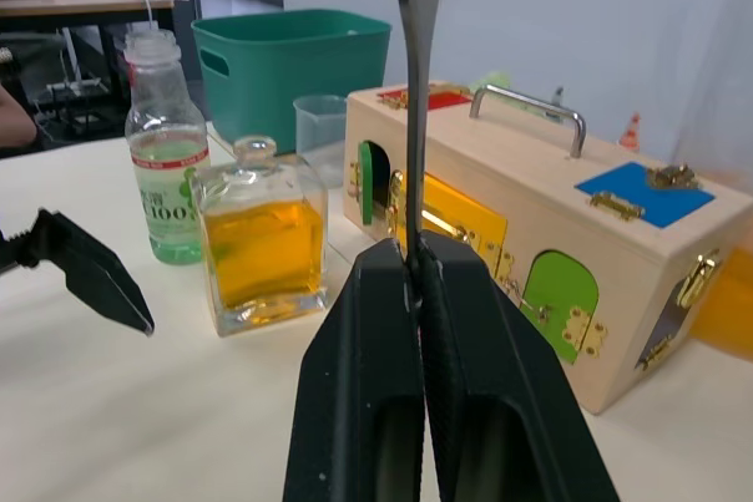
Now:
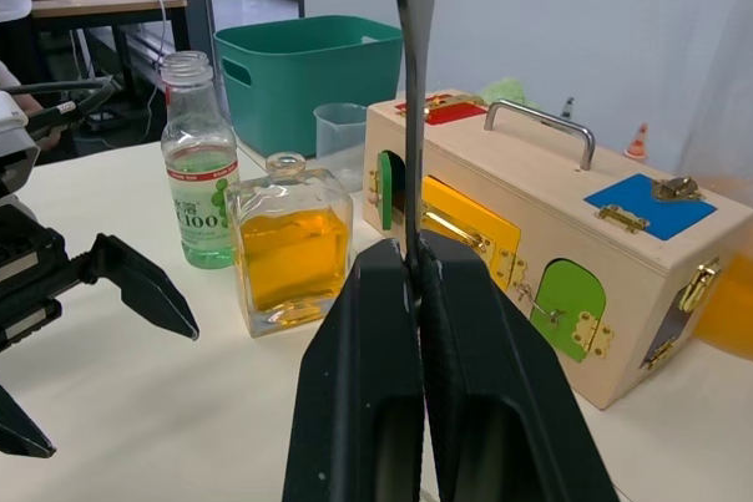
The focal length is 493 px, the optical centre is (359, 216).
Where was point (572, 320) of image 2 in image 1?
[563, 317]
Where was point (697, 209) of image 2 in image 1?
[695, 198]
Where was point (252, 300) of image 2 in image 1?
[219, 296]
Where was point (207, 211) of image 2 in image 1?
[175, 201]
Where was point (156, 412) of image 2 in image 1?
[109, 418]
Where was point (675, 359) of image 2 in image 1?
[671, 359]
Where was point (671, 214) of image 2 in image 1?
[667, 202]
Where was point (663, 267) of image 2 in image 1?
[661, 255]
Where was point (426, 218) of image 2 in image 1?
hidden
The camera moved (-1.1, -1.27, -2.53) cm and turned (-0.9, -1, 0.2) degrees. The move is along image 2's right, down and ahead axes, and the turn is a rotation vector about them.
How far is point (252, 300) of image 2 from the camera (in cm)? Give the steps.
In image 1: (219, 296)
Lens distortion: small
With the camera's turn undone = (219, 296) rotated by (0.9, 1, -0.2) degrees = (229, 288)
Parallax in x = 229 - 252 = -23 px
Pixels from centre = 229 - 359 = -130 px
Depth = (focal length * move right - pixels from centre * move ahead) / parallax = (493 * (-1.1) - (-130) * (-2.53)) / (-23) = (-542.3 - 328.9) / (-23) = -871.2 / (-23) = 37.9 cm
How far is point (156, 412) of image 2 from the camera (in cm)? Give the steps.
In image 1: (109, 418)
Lens distortion: small
With the camera's turn undone = (109, 418) rotated by (0.9, 1, -0.2) degrees = (122, 408)
Parallax in x = 122 - 156 = -34 px
Pixels from centre = 122 - 359 = -237 px
Depth = (focal length * move right - pixels from centre * move ahead) / parallax = (493 * (-1.1) - (-237) * (-2.53)) / (-34) = (-542.3 - 599.61) / (-34) = -1141.91 / (-34) = 33.6 cm
